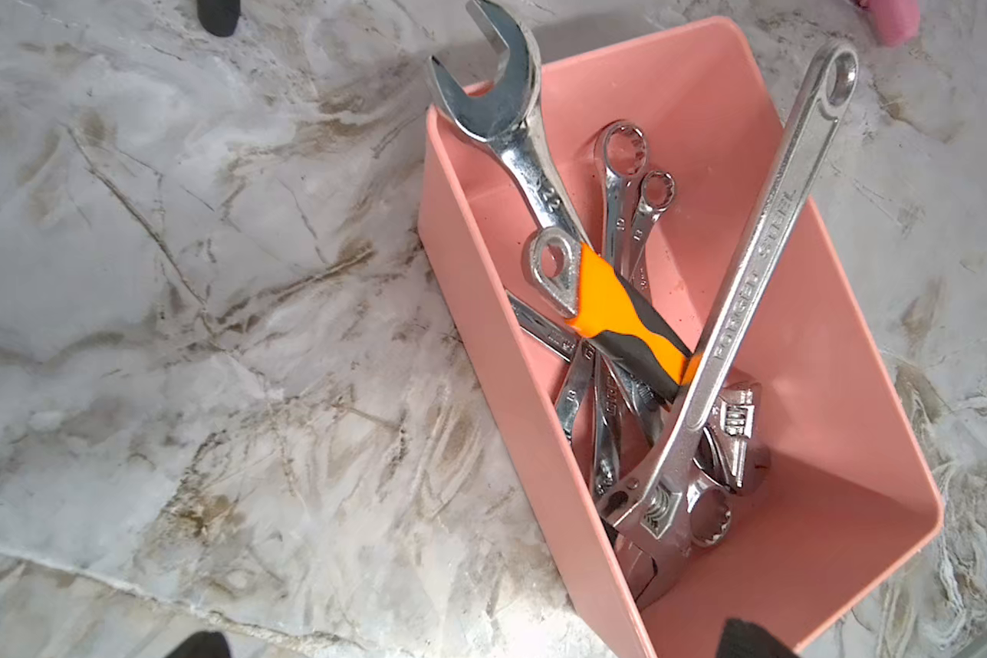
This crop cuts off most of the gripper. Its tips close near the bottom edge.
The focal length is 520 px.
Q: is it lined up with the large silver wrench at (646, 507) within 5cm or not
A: No.
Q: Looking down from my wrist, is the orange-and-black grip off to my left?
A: No.
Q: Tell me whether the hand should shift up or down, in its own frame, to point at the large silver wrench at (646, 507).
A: Down.
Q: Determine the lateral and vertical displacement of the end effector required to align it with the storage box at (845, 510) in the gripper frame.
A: Right: 17.4cm / down: 8.0cm.
